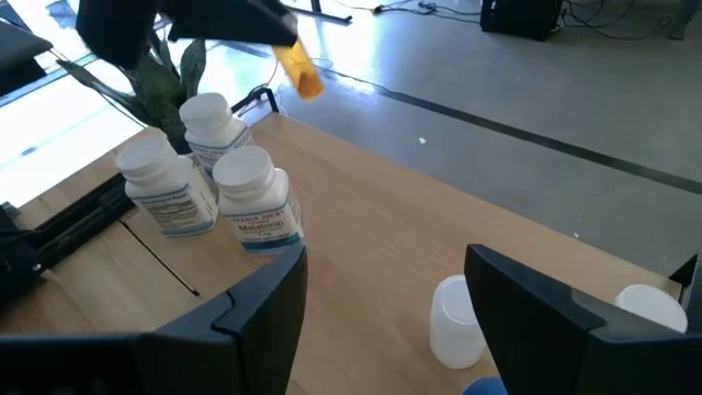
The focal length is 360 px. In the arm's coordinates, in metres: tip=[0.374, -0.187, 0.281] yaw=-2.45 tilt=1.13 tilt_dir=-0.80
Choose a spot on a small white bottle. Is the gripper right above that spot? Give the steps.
Small white bottle: at (455, 323)
Going straight down, the gripper lands at: (414, 392)
Error right in the image ≈ 0.024 m
Error up in the image ≈ 0.014 m
Image right, in the arm's axes = (cos(yaw), sin(yaw)) = (cos(-2.45), sin(-2.45)) = (-0.770, -0.638)
Image up, in the arm's axes = (-sin(yaw), cos(yaw)) = (0.638, -0.770)
Move = error right × image right + error up × image up = 0.024 × (-0.770, -0.638) + 0.014 × (0.638, -0.770) = (-0.010, -0.026) m
Target = tip + move = (0.374, -0.187) + (-0.010, -0.026) = (0.364, -0.213) m
Length of the move = √((-0.010)² + (-0.026)²) = 0.028 m
Lined up (within 0.02 m)? 0.028 ≥ 0.02, so no
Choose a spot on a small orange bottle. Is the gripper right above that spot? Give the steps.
Small orange bottle: at (298, 66)
Going straight down, the gripper lands at: (414, 392)
Error right in the image ≈ -0.062 m
Error up in the image ≈ 0.201 m
Image right, in the arm's axes = (cos(yaw), sin(yaw)) = (cos(-2.45), sin(-2.45)) = (-0.770, -0.638)
Image up, in the arm's axes = (-sin(yaw), cos(yaw)) = (0.638, -0.770)
Move = error right × image right + error up × image up = -0.062 × (-0.770, -0.638) + 0.201 × (0.638, -0.770) = (0.176, -0.115) m
Target = tip + move = (0.374, -0.187) + (0.176, -0.115) = (0.550, -0.302) m
Length of the move = √(0.176² + (-0.115)²) = 0.210 m
Lined up (within 0.02 m)? 0.210 ≥ 0.02, so no
